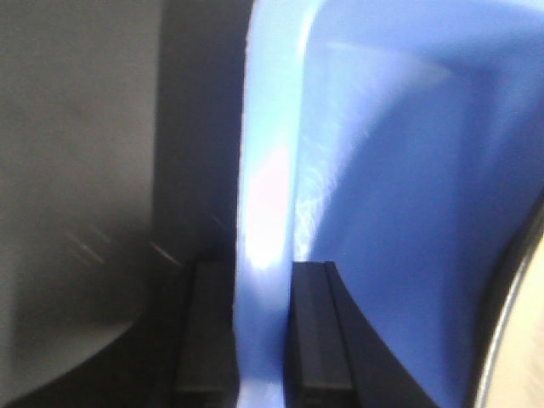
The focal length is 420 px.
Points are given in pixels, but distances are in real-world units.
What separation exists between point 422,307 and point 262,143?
11.5cm

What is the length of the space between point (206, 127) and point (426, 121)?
8.5 cm

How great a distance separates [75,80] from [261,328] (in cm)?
8.2

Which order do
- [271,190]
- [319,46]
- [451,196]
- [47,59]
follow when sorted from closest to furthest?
[271,190] → [47,59] → [319,46] → [451,196]

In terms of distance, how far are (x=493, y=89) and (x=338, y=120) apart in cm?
6.5

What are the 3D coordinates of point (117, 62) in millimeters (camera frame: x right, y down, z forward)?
(-37, -33, 110)

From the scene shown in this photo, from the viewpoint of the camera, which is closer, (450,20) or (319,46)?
(450,20)

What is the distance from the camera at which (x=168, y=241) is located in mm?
137

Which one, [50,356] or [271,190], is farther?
[50,356]

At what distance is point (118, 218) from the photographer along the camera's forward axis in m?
0.126

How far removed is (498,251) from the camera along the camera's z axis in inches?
6.66

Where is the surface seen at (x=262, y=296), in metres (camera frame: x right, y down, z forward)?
(0.000, 0.023, 0.089)

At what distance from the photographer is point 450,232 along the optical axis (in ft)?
0.552

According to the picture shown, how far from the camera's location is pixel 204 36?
0.458 ft

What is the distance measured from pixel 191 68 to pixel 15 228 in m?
0.073

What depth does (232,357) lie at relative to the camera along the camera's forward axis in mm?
80

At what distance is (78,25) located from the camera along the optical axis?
0.108 meters

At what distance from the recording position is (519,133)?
165 mm

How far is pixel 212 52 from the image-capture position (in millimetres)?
143

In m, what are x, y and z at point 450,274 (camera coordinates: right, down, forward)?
(0.075, 0.034, 0.167)

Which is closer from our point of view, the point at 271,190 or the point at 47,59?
the point at 271,190

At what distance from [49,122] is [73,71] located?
1.9 centimetres

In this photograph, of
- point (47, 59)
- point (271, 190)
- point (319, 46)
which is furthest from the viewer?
point (319, 46)
